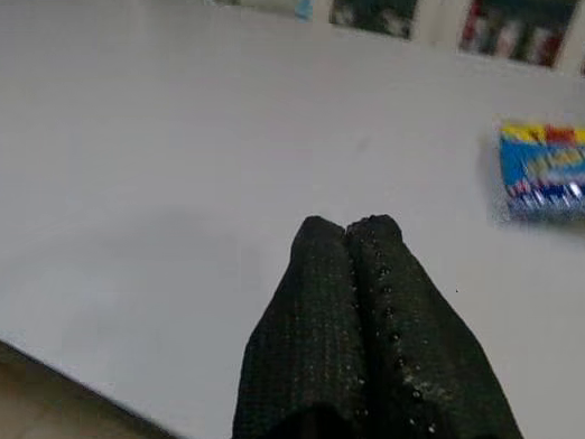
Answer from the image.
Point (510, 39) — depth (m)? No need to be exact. It's 1.07 metres away.
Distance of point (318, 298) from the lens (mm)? The depth is 66 millimetres.
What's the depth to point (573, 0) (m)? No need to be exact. It's 0.97 metres away.
